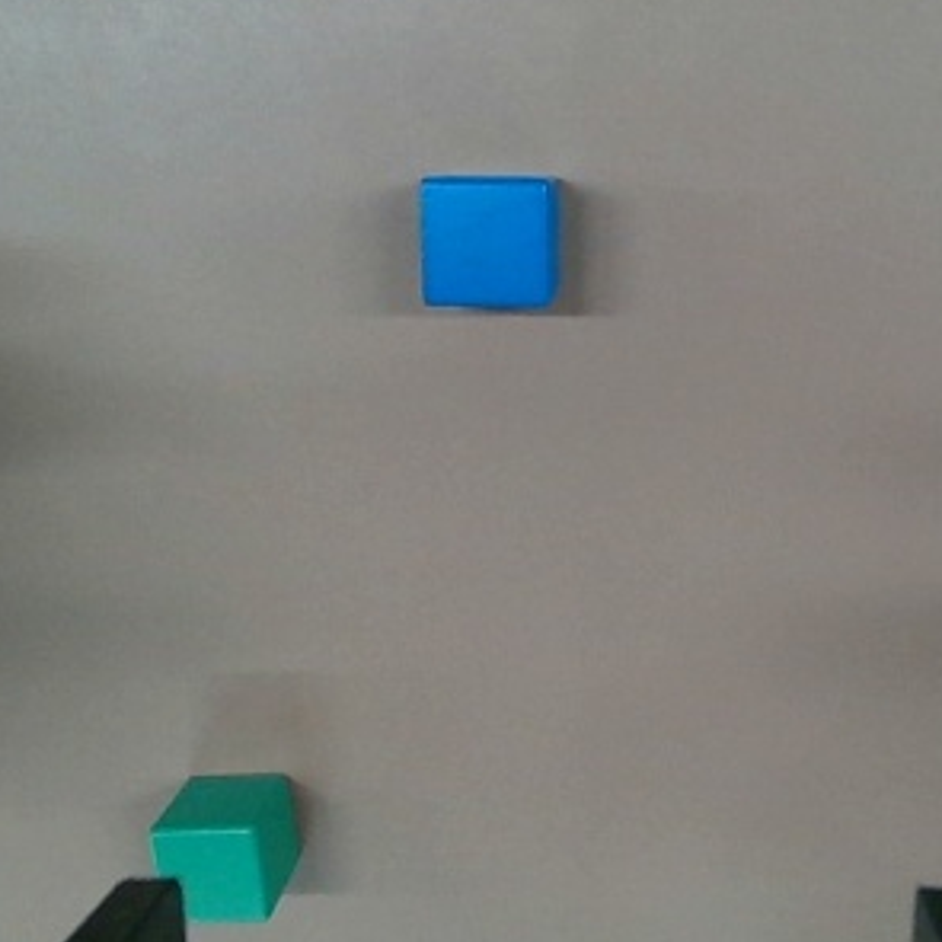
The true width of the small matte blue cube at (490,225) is 2.1 inches.
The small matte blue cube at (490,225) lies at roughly 18.9 inches from the camera.
